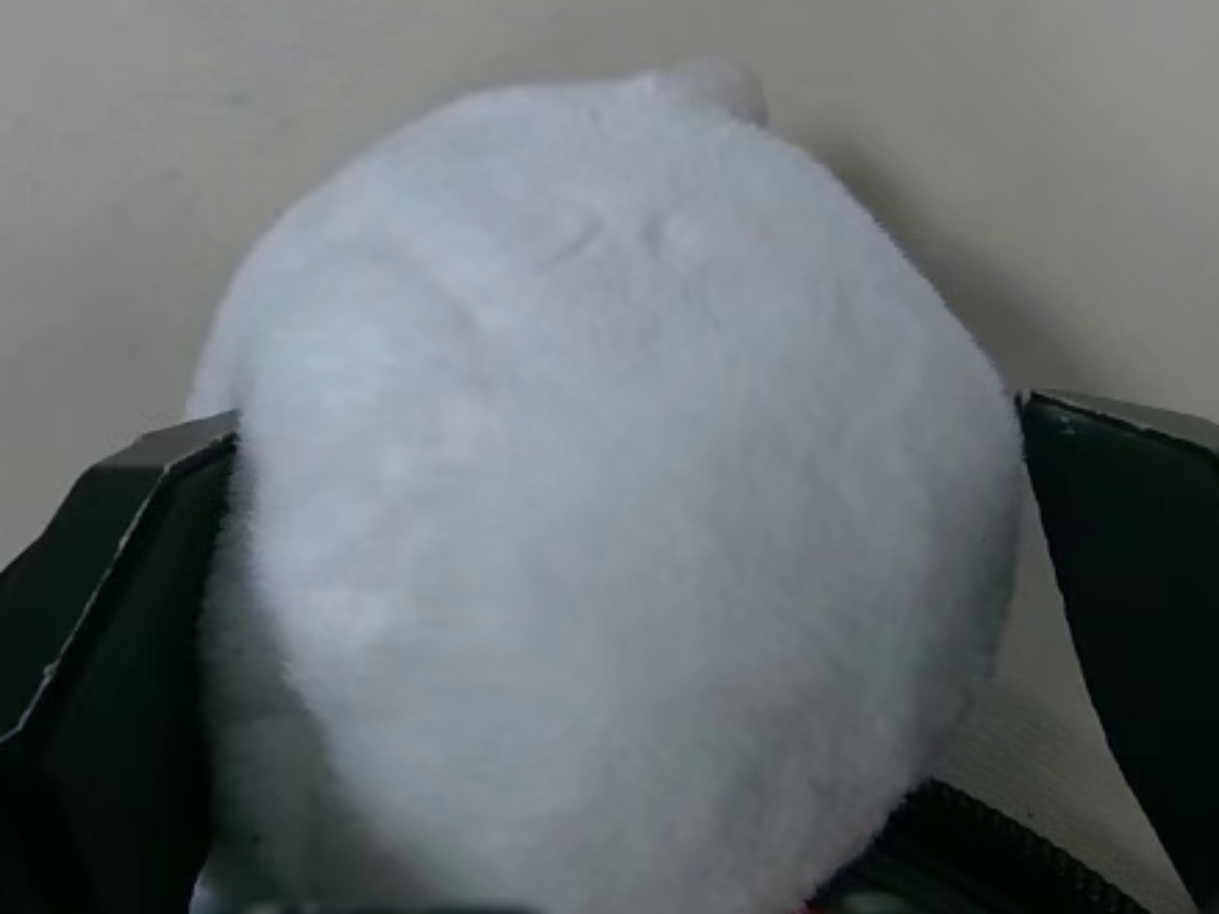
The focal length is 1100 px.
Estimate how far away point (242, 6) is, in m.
0.15
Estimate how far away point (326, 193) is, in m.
0.10
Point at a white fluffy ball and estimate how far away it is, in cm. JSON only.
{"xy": [612, 512], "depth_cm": 7.2}
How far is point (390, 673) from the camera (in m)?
0.07
